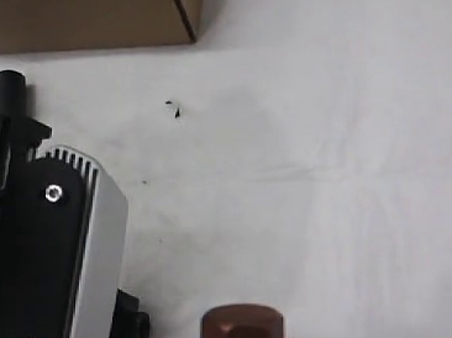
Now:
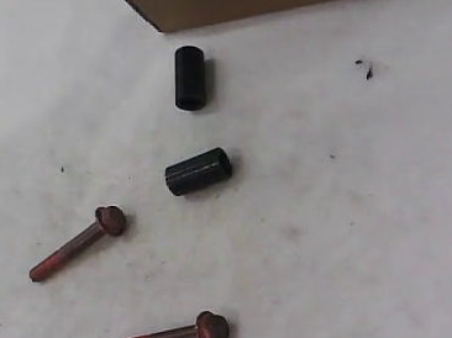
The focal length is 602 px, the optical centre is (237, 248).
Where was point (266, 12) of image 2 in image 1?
[86, 48]
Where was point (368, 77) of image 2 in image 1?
[177, 116]
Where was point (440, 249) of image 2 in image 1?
[231, 264]
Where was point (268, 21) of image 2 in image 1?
[88, 56]
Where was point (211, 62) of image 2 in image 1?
[32, 87]
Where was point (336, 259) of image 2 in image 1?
[146, 272]
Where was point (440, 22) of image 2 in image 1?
[235, 77]
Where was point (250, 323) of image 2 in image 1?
hidden
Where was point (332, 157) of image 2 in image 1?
[144, 182]
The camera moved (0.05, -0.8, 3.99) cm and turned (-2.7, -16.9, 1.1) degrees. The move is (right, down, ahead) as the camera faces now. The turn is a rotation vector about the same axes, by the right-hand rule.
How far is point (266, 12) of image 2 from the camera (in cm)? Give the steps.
Match in image 1: (86, 48)
Lens distortion: small
With the camera's turn undone = (86, 48) rotated by (2.7, 16.9, -1.1) degrees = (262, 24)
Shift in y = 24 − 12 = 12 px
Pixels from centre = 24 − 248 = -224 px
Depth = (focal length × move down − pixels from centre × move ahead) / shift = (602 × (-0.8) − (-224) × 3.99) / 12 = (-481.6 − (-893.76)) / 12 = 412.16 / 12 = 34.3 cm
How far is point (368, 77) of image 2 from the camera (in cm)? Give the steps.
Match in image 1: (177, 116)
Lens distortion: small
With the camera's turn undone = (177, 116) rotated by (2.7, 16.9, -1.1) degrees = (354, 83)
Shift in x = 354 − 368 = -14 px
Pixels from centre = 354 − 237 = 117 px
Depth = (focal length × move right − pixels from centre × move ahead) / shift = (602 × 0.05 − 117 × 3.99) / (-14) = (30.1 − 466.83) / (-14) = -436.73 / (-14) = 31.2 cm
